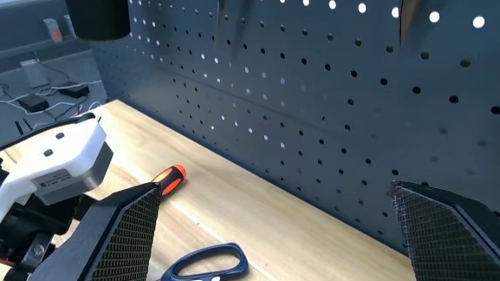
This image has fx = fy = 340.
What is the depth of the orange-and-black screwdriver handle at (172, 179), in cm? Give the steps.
Actual span ≈ 2.6 cm
Endpoints: (165, 169), (177, 186)
Apparent span = sqrt((177 - 165)^2 + (186 - 169)^2) = 21 px
Depth = focal length * actual span / apparent span = 340 * 2.6 / 21 = 42.1 cm
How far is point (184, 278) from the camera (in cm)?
32.7
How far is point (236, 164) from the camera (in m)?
0.49
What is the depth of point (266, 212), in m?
0.41
